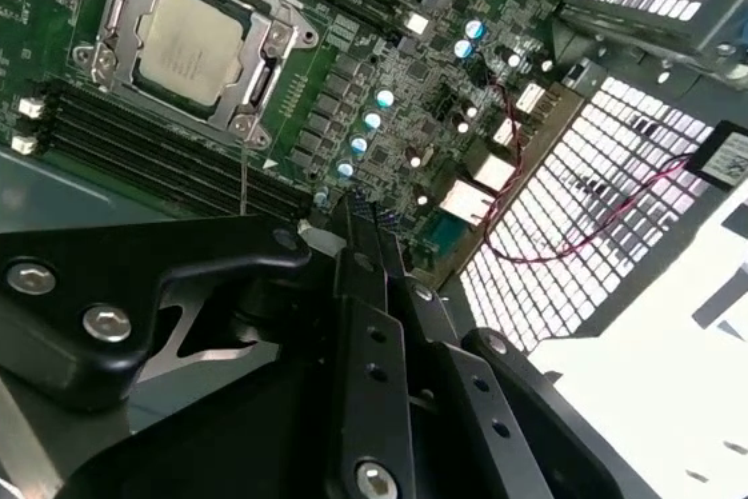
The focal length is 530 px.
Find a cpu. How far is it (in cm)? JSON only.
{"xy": [191, 46], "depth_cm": 24.2}
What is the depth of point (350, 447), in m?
0.066
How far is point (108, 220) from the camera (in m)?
0.272
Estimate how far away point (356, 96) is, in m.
0.259
